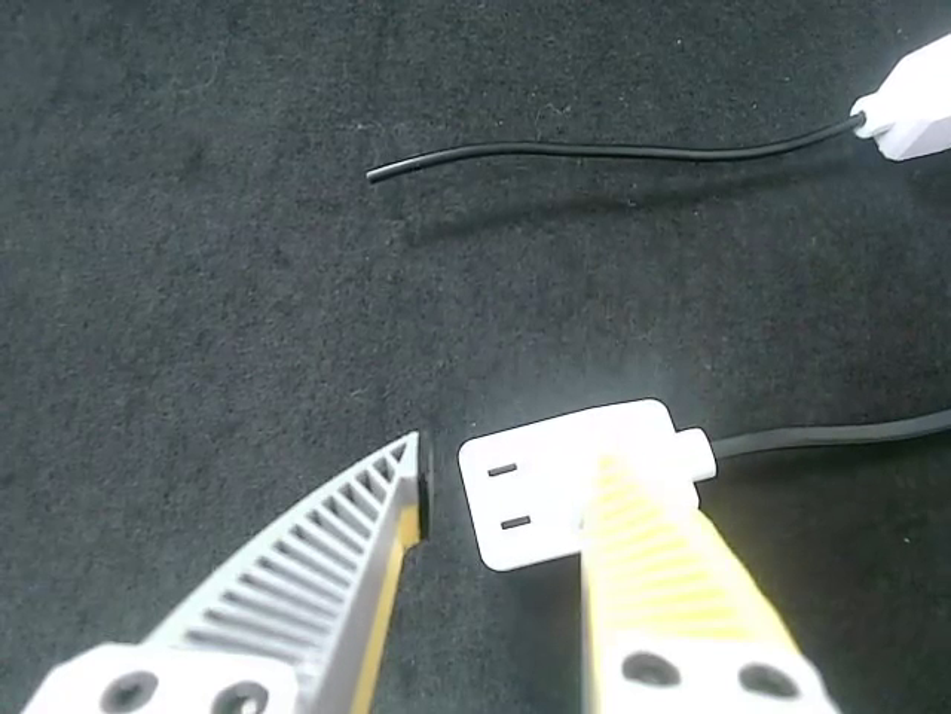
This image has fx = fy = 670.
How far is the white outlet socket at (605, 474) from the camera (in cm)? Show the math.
Physical size ≈ 4.9 cm
Edge pixels: (470, 510), (711, 447)
Apparent size = √((711 - 470)² + (510 - 447)²) = 249 px
Depth = focal length · physical size / apparent size = 670 · 4.9 / 249 = 13.2 cm
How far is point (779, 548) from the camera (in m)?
0.156
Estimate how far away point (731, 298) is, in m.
0.175
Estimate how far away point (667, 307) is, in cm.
17.6
